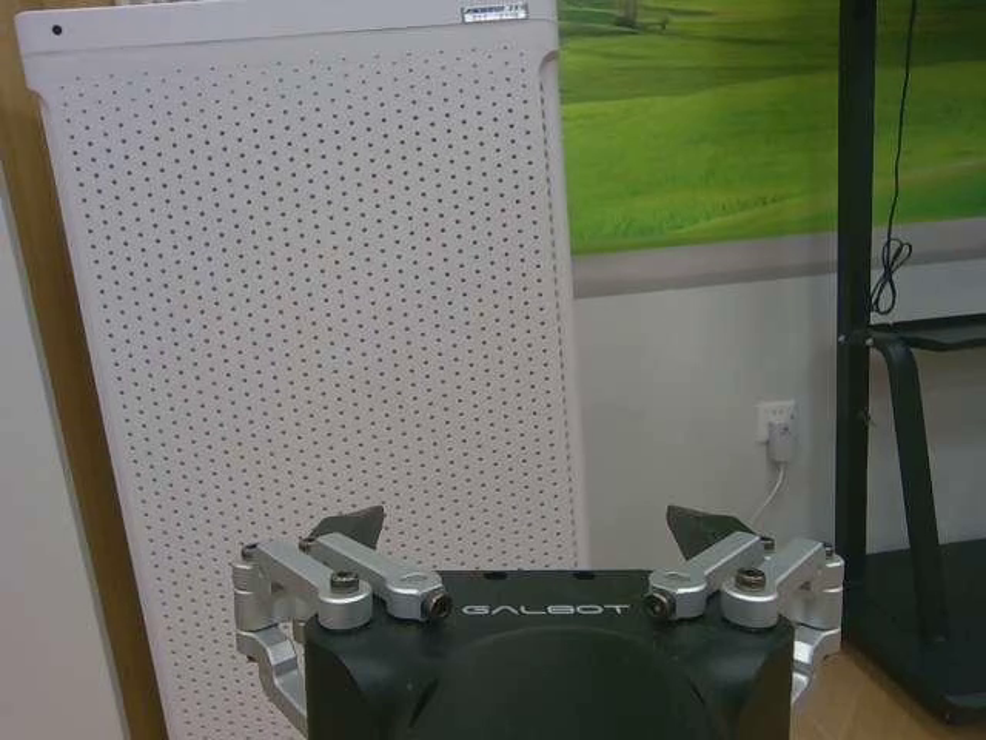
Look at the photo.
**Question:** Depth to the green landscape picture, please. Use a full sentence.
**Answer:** From the lens, the green landscape picture is about 46.4 inches away.

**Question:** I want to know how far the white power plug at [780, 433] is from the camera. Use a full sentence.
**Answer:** The z-distance from the camera to the white power plug at [780, 433] is 50.1 inches.

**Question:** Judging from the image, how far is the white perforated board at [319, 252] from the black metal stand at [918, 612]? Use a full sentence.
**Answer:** The vector from the white perforated board at [319, 252] to the black metal stand at [918, 612] has a length of 44.1 inches.

